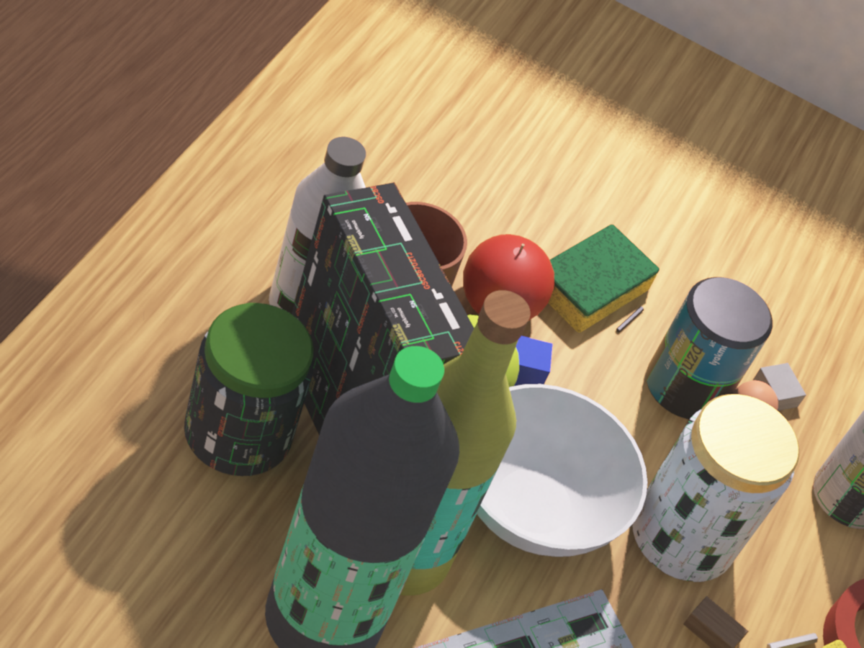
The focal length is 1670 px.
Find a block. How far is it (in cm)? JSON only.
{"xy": [533, 361], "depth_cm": 138.1}
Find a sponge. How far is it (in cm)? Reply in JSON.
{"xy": [599, 277], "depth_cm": 145.7}
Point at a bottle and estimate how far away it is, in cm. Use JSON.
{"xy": [364, 508], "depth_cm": 103.3}
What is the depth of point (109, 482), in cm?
125.2
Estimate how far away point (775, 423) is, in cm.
124.9
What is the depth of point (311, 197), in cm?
128.1
